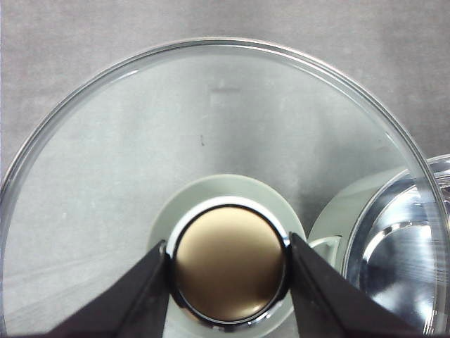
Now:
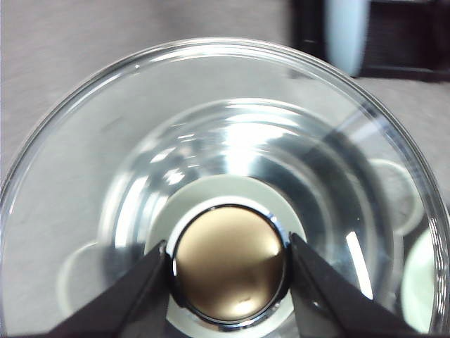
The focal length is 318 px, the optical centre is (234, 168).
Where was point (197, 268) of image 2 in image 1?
moved
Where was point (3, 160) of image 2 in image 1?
[212, 123]
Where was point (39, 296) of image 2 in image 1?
hidden
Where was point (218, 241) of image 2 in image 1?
moved
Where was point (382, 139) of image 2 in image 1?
out of view
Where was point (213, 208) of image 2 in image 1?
moved
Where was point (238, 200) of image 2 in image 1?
moved
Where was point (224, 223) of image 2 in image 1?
moved
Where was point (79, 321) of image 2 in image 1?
on the gripper
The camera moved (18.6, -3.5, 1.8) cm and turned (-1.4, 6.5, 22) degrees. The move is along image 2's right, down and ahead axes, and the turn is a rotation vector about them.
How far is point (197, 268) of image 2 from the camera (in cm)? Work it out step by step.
Same point in image 1: it moved, so can't triangulate
Depth: about 11.1 cm
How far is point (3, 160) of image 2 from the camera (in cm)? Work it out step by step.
Same point in image 1: (212, 123)
Lens distortion: small
Corrected for the turn = (212, 123) rotated by (1.4, -6.5, -22) degrees = (159, 133)
Parallax in x = 159 - 3 = 156 px
Pixels from centre = 159 - 234 = -75 px
Depth = (focal length * move right - pixels from centre * move ahead) / parallax = (318 * 18.6 - (-75) * 1.8) / 156 = (5914.8 - (-135)) / 156 = 6049.8 / 156 = 38.8 cm
